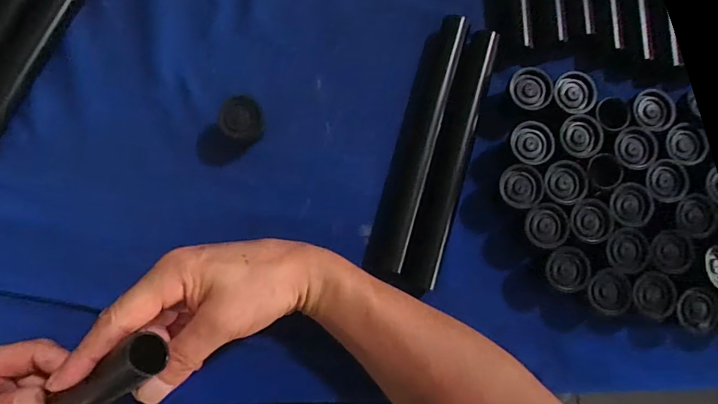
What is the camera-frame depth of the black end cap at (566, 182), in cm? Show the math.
Opposite edges: (566, 160), (566, 205)
Actual size across the line of sight ~ 3.5 cm
Size in the image = 205 - 160 = 45 px
Focal length ~ 430 px
Distance from the camera = focal length * actual size / size in the image = 430 * 3.5 / 45 = 33.4 cm
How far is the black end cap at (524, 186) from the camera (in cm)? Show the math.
Opposite edges: (498, 186), (543, 186)
Actual size across the line of sight ~ 3.6 cm
Size in the image = 543 - 498 = 45 px
Distance from the camera = focal length * actual size / size in the image = 430 * 3.6 / 45 = 34.4 cm
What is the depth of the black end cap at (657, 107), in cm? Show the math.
Opposite edges: (632, 110), (676, 110)
Actual size across the line of sight ~ 3.6 cm
Size in the image = 676 - 632 = 44 px
Distance from the camera = focal length * actual size / size in the image = 430 * 3.6 / 44 = 35.2 cm
